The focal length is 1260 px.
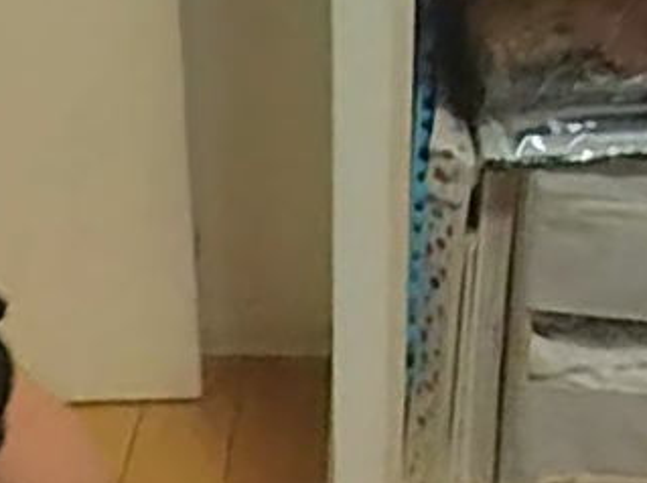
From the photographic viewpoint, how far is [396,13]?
3.454 feet

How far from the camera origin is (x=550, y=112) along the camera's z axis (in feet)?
3.799

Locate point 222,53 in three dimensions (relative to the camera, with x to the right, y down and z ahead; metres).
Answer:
(-0.114, -0.211, 1.426)

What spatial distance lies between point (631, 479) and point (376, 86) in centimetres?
48.3

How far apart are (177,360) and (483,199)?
0.562 metres

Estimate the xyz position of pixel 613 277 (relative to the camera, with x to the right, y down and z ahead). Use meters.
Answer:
(0.270, 0.033, 1.174)

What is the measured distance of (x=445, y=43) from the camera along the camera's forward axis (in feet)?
3.835

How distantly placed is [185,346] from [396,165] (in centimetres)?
55.7

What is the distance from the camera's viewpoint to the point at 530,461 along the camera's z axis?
125.8cm

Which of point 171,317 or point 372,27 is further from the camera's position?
point 171,317

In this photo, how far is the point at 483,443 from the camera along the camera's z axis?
127.2 centimetres

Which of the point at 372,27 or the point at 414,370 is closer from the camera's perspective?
the point at 372,27

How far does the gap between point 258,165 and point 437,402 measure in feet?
1.383

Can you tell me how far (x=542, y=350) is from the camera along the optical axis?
1216mm

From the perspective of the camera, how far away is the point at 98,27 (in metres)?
1.458

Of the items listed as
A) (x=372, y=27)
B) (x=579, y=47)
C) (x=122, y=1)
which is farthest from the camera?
(x=122, y=1)

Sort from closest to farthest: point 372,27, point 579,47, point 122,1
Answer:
point 372,27 < point 579,47 < point 122,1

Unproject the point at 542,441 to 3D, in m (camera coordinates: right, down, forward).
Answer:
(0.217, 0.198, 1.249)

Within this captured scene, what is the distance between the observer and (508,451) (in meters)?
1.262

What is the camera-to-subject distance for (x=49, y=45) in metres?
1.483

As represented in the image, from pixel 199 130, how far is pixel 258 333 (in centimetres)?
30.1

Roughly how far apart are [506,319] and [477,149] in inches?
6.92

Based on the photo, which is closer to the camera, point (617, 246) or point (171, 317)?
point (617, 246)
